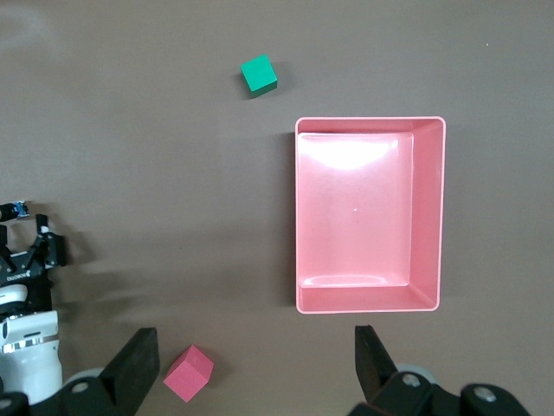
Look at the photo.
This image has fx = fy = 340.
Prompt: I'm wondering whether the green cube is less wide than 10 centimeters.
Response: Yes.

Prompt: How far from the camera would you say the pink tray is? Report lengths in cm. Leave out the unit.
Response: 63.7

